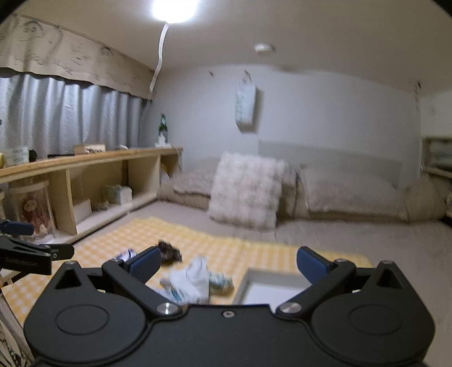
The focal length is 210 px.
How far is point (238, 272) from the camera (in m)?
0.627
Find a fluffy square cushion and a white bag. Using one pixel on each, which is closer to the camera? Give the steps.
Fluffy square cushion: at (247, 182), depth ≈ 101.0 cm
White bag: at (245, 100), depth ≈ 127.3 cm
Comparison: 101.0 < 127.3
Answer: fluffy square cushion
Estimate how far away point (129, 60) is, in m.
1.068
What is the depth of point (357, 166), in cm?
132.1
